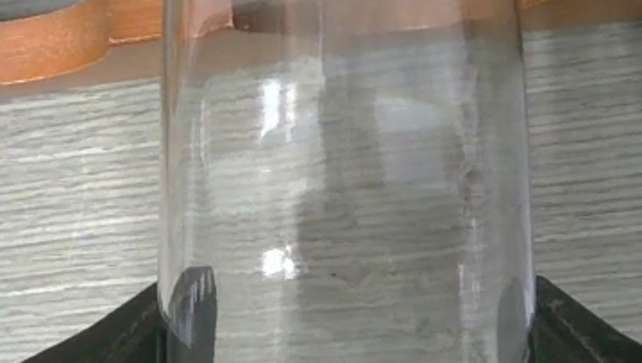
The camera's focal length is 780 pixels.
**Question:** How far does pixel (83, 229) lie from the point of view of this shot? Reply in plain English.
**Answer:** That's 21.3 cm.

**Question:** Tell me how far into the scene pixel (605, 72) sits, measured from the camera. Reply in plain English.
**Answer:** Pixel (605, 72) sits about 18.5 cm away.

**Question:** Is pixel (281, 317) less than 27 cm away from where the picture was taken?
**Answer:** yes

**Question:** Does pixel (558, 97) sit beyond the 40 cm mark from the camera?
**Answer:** no

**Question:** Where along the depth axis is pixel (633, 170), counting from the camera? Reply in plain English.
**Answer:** About 18.4 cm.

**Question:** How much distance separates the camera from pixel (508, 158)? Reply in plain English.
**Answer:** About 11.7 cm.

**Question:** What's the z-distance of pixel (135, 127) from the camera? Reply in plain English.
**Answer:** 20.9 cm.

